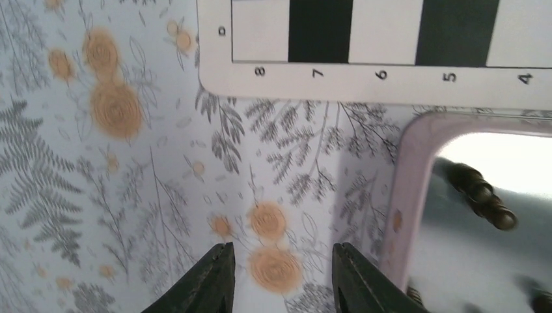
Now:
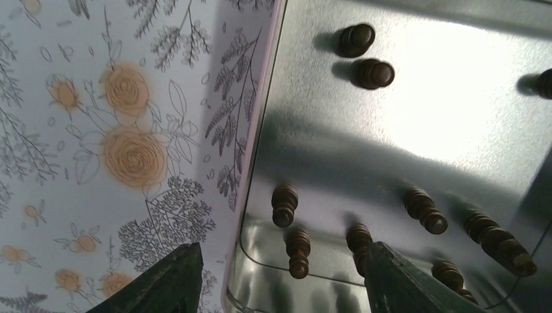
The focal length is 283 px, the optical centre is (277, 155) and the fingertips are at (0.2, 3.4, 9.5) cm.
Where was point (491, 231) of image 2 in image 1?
out of view
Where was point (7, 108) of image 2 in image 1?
[180, 237]
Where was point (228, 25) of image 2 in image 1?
[349, 169]
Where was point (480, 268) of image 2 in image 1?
out of view
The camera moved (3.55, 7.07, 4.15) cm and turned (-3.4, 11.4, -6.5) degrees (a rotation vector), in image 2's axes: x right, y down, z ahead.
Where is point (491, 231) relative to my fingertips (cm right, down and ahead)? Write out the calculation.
Match in image 1: out of view, so can't triangulate
Depth: about 15.4 cm
Right of the camera: about 11.8 cm
Down from the camera: about 4.2 cm
Offset = (right, down, depth) - fingertips = (11.8, 4.2, 15.4) - (0.2, 3.4, 9.5) = (11.6, 0.8, 5.9) cm
Between the fingers? no
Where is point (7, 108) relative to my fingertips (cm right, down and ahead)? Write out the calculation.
Match in image 1: (180, 237)
Lens distortion: small
Corrected for the turn = (180, 237) rotated by (3.4, -11.4, 6.5) degrees = (105, 210)
Shift in y = 210 - 108 = 102 px
Pixels from centre = 210 - 155 = 55 px
Depth = (focal length * move down - pixels from centre * move ahead) / shift = (283 * 7.07 - 55 * 4.15) / 102 = (2000.81 - 228.25) / 102 = 1772.56 / 102 = 17.4 cm
Right of the camera: about -16.8 cm
Down from the camera: about -2.9 cm
Offset = (right, down, depth) - fingertips = (-16.8, -2.9, 17.4) - (0.2, 3.4, 9.5) = (-17.0, -6.3, 7.9) cm
Between the fingers? no
